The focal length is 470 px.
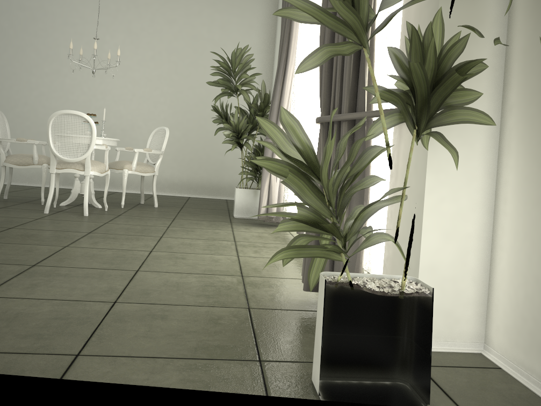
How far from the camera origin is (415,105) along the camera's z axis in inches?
66.4

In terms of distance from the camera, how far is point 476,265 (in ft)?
6.44

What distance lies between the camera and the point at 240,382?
155 cm

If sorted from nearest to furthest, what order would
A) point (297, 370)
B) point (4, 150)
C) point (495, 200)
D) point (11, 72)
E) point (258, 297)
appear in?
point (297, 370)
point (495, 200)
point (258, 297)
point (4, 150)
point (11, 72)

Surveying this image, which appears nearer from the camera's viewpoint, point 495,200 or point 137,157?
point 495,200

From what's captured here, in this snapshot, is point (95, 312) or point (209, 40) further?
point (209, 40)

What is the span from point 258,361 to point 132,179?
6.77 m

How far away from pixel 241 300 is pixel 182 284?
391mm

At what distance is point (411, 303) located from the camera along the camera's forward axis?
1.61 metres

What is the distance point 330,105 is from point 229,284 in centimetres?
113

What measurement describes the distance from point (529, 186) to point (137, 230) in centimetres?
330

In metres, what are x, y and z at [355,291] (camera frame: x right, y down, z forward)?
(0.28, 0.29, 1.60)

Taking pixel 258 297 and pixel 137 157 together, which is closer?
pixel 258 297

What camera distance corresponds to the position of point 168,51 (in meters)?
7.88

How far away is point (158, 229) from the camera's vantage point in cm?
439

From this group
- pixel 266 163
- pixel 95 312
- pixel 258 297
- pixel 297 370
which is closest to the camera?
pixel 266 163

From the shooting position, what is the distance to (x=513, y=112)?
1.83 meters

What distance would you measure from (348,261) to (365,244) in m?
0.09

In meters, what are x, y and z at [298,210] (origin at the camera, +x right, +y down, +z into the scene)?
(0.09, 0.02, 1.48)

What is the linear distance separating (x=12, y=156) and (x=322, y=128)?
14.7ft

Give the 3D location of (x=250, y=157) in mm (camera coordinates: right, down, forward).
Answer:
(-243, -557, 5761)

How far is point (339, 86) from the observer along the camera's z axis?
2.31 m

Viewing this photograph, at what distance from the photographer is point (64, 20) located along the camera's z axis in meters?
7.64
